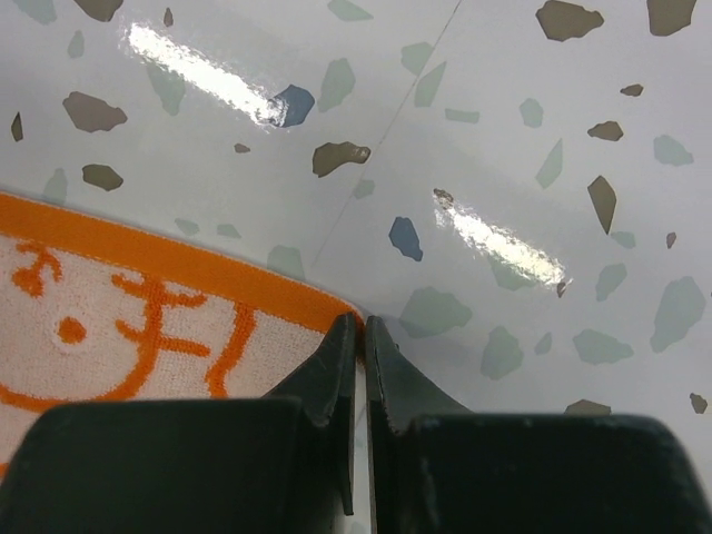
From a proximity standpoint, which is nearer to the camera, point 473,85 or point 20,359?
point 473,85

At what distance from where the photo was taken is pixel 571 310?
0.15 metres

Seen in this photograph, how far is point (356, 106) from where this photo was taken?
13.9 centimetres

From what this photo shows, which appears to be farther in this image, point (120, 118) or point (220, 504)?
point (120, 118)

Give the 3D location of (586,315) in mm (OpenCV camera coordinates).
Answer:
(76, 14, 150)

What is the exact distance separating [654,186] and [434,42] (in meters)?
0.08

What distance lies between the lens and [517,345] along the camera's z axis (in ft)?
0.50

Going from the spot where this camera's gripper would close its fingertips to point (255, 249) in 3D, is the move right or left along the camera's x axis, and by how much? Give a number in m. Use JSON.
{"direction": "left", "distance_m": 0.036}

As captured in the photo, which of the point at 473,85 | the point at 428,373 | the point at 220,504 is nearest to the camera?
the point at 220,504

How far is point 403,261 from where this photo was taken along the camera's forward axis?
0.15m

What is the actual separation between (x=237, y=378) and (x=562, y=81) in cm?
14.7

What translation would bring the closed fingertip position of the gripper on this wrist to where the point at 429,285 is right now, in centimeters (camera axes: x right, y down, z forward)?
(2.4, -1.4, 0.0)

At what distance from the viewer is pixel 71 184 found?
5.82 inches

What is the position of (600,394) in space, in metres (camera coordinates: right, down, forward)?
(0.084, 0.043, 0.155)

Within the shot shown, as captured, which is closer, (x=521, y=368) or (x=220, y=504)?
(x=220, y=504)

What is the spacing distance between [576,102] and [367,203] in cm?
7.3

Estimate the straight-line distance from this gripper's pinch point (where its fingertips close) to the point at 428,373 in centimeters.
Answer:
3.1

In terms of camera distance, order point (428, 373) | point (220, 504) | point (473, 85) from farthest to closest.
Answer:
point (428, 373)
point (473, 85)
point (220, 504)

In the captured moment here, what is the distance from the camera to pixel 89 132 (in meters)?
0.14

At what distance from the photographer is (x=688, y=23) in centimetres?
13.0

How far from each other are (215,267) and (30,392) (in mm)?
88

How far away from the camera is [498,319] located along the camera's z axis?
0.496 ft

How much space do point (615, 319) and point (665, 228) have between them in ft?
0.11

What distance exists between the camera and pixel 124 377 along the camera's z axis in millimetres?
159

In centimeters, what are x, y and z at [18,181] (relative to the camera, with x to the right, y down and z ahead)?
(-11.9, -3.2, 14.8)

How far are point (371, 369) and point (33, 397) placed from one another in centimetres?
14.4

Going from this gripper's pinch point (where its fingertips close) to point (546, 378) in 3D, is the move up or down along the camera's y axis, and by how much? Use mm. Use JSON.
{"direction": "down", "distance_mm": 19}
